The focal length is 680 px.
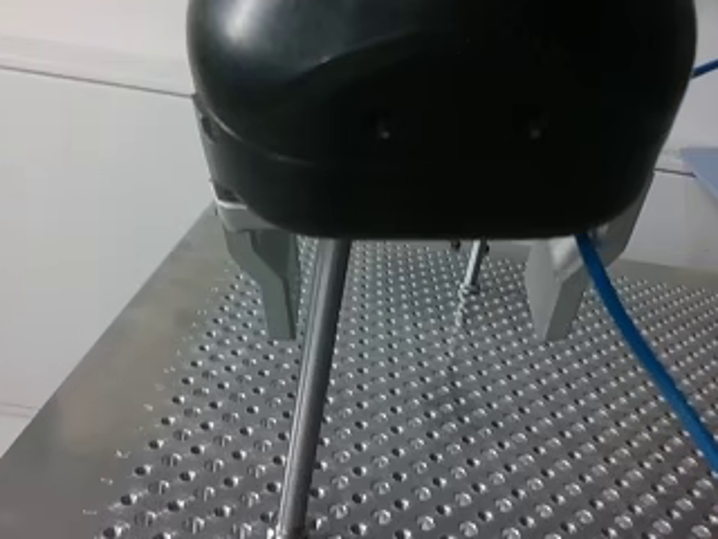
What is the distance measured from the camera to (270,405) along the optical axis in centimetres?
38.1

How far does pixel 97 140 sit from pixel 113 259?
0.218 metres

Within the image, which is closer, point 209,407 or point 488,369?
point 209,407

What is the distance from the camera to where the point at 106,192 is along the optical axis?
1.199m

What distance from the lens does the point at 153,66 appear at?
4.006 feet

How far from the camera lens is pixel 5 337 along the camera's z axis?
4.343 ft

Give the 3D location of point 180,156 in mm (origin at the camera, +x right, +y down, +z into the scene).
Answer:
(-303, -192, 1170)

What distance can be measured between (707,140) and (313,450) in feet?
4.258

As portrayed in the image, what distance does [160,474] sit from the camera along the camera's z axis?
12.23 inches

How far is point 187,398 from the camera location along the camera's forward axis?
1.215 ft

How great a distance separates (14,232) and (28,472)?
3.477 ft

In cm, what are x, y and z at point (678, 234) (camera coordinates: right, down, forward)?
(55.8, -6.0, 119.0)

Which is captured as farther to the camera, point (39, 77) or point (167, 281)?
point (39, 77)

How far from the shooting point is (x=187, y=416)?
35.7 centimetres

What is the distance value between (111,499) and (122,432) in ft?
0.160

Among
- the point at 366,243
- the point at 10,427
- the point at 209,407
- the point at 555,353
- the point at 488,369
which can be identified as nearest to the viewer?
the point at 209,407

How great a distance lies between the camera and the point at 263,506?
0.991 ft
